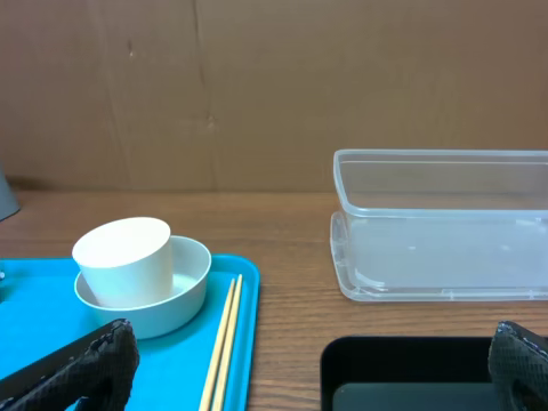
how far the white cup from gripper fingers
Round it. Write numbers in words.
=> eleven inches
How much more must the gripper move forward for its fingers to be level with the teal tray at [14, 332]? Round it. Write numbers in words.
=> seven inches
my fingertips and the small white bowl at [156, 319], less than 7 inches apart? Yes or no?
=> no
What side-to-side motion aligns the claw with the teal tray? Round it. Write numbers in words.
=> eleven inches to the left
